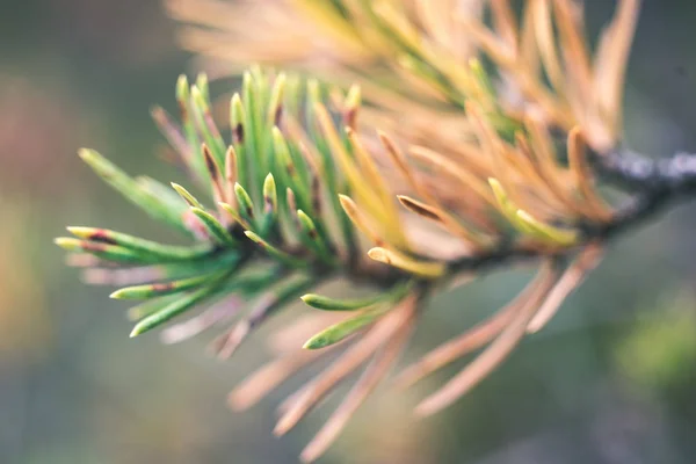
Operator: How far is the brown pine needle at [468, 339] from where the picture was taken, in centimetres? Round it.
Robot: It's roughly 15 cm from the lens.
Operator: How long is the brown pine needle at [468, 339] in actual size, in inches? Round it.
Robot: It comes to about 1 in.
